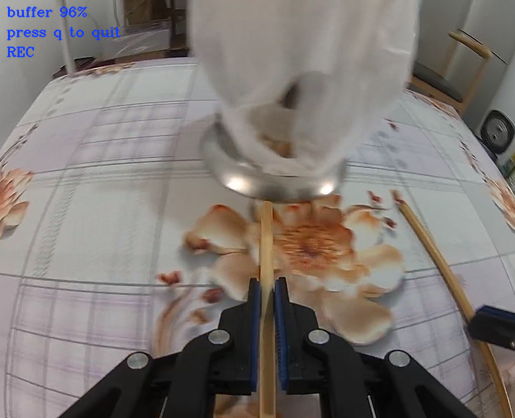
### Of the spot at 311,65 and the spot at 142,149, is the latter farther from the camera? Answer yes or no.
Yes

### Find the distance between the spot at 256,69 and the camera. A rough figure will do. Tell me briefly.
Roughly 11 cm.

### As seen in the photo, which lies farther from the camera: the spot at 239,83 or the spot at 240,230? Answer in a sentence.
The spot at 240,230 is more distant.

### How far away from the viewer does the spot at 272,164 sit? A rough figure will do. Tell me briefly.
Maybe 14 cm.

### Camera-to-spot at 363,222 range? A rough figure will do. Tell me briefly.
Looks like 17 cm.

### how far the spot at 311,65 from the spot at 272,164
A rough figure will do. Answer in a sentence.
It's about 6 cm.

